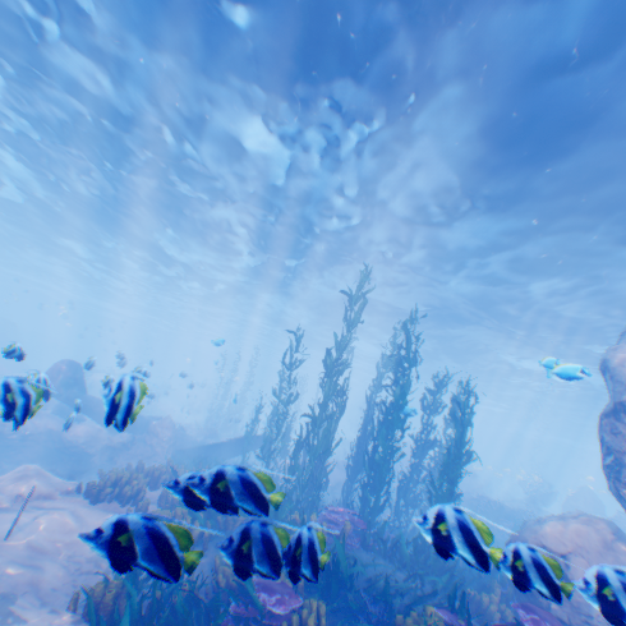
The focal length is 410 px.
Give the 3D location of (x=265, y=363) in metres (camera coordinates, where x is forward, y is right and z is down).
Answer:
(78.15, -8.98, 9.85)

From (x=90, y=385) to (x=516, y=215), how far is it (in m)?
33.0

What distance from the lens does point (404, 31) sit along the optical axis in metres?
9.78

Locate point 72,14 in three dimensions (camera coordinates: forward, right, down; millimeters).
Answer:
(12457, -6783, -8403)

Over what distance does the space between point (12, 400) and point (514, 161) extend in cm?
1341

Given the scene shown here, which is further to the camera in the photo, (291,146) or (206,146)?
(206,146)

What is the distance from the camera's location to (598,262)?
15.9 metres

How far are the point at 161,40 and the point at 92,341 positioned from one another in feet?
187

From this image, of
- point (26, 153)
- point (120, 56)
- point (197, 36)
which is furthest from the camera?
point (26, 153)

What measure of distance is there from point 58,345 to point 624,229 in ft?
207

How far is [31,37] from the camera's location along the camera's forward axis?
1385 cm

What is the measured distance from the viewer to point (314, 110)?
13.0 m

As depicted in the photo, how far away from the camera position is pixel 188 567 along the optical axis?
3111mm

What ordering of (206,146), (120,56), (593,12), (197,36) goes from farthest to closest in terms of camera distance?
(206,146), (120,56), (197,36), (593,12)

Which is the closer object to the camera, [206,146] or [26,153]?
[206,146]

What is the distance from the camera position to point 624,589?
3.17 m

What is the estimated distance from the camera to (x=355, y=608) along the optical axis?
23.1 feet

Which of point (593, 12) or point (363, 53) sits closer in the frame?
point (593, 12)

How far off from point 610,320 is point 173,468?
70.0 ft

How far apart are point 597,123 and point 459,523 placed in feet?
37.6

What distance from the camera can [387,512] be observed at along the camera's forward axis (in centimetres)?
1980

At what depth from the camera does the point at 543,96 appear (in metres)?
10.2

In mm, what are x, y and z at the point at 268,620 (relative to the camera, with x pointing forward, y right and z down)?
(6381, -706, 4987)
